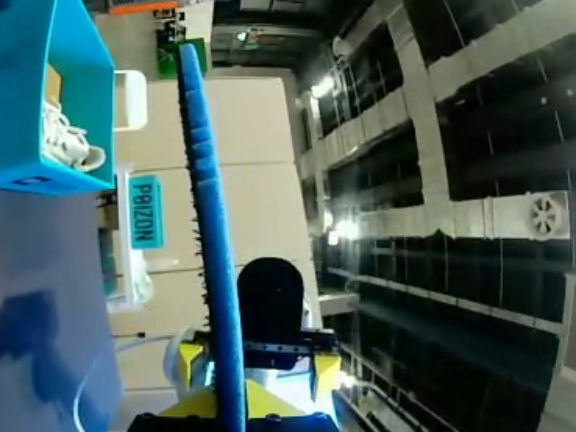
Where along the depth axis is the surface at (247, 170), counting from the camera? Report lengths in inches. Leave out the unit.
99.2
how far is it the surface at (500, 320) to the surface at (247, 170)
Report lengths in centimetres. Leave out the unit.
388.3
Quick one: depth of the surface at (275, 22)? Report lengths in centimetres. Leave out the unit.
721.8
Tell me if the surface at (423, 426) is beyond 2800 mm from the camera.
Yes
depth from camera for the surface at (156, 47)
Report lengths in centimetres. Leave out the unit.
662.8
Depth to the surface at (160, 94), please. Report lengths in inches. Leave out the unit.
95.3
